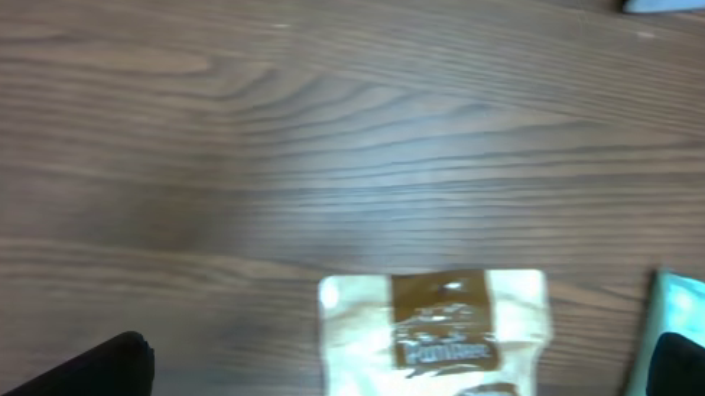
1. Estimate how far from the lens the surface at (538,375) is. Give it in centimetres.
~32.4 centimetres.
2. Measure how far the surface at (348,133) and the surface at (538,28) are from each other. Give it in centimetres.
~16.1 centimetres.
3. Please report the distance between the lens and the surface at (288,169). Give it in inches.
~12.1 inches.
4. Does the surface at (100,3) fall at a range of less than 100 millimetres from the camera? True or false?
False.
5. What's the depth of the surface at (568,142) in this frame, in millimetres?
~331 millimetres.
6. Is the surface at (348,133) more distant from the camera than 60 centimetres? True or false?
False.
